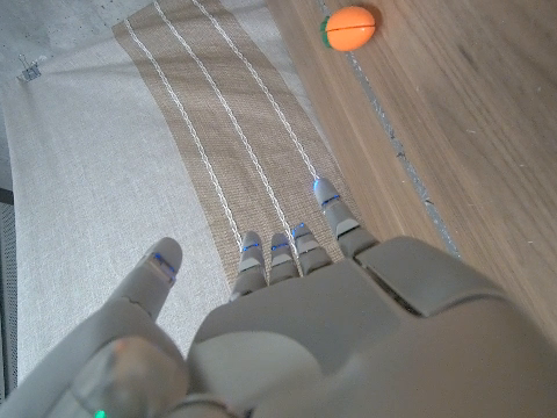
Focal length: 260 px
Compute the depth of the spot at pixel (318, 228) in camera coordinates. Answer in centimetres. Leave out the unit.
55.8
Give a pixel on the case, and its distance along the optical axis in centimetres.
Not in the image.
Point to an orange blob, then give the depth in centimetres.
(349, 27), 26.7 cm
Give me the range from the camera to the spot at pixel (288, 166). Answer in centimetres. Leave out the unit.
60.8
